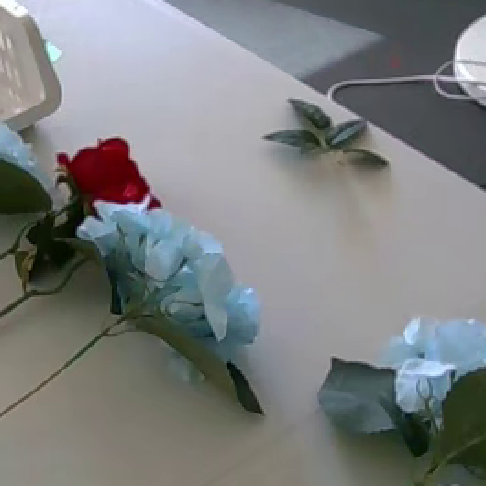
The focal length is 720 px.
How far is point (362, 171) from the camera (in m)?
0.702
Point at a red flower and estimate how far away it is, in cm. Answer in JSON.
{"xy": [107, 171], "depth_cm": 67.6}
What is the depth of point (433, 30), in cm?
215.9
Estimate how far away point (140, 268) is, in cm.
56.0
